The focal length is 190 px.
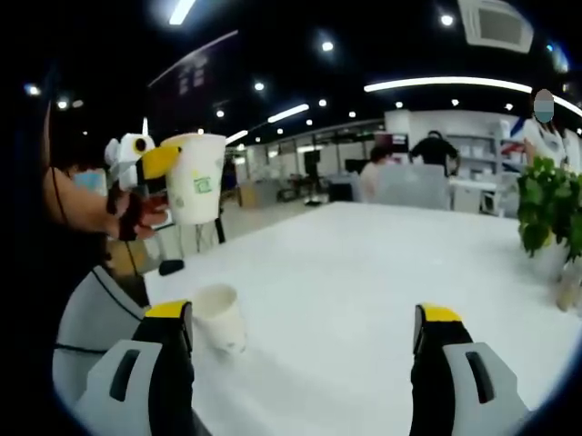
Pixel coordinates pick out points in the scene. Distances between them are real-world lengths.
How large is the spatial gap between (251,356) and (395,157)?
10.434 feet

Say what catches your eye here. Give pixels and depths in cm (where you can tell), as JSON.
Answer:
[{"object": "white table", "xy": [364, 272], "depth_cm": 43.4}, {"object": "green potted plant", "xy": [549, 213]}]

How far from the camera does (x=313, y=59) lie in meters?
2.371

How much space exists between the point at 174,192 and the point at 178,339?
0.443 ft

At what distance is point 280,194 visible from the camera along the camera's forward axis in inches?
234.01

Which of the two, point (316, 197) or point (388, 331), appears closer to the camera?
point (388, 331)

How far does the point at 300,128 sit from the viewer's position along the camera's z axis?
5.592 metres

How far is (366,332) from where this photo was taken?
256mm

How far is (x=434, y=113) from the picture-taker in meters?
3.491

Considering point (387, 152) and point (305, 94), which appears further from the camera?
point (305, 94)

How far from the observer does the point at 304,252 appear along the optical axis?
23.28 inches

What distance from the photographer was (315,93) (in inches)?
146.08

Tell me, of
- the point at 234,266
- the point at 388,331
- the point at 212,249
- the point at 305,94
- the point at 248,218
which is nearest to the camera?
the point at 388,331

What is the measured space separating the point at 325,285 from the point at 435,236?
460mm

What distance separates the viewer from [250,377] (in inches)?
7.53

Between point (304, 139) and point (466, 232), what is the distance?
5.799 meters

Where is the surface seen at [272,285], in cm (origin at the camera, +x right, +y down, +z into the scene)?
(-6.5, 15.0, 42.6)

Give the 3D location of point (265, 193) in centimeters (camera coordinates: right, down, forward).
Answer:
(-106.1, -83.7, 567.3)
